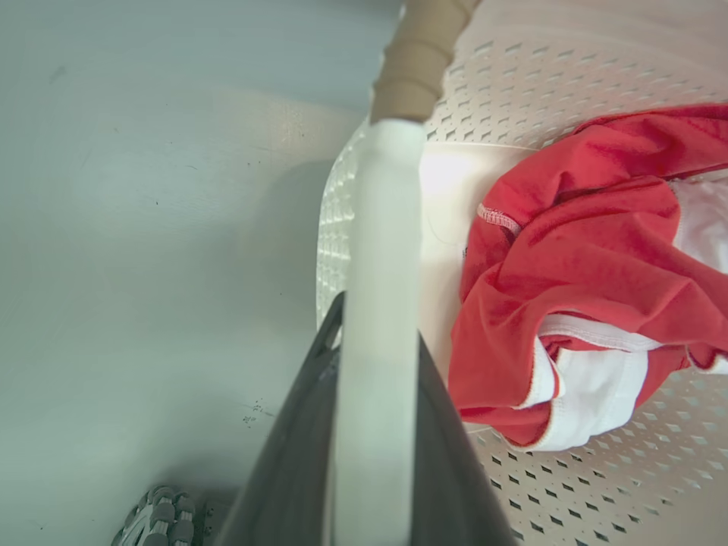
| the point at x=641, y=255 depth value | 17.3 centimetres |
| the point at x=660, y=220 camera depth | 17.9 centimetres |
| distance the point at x=624, y=191 to the point at x=595, y=266 | 4.8 centimetres |
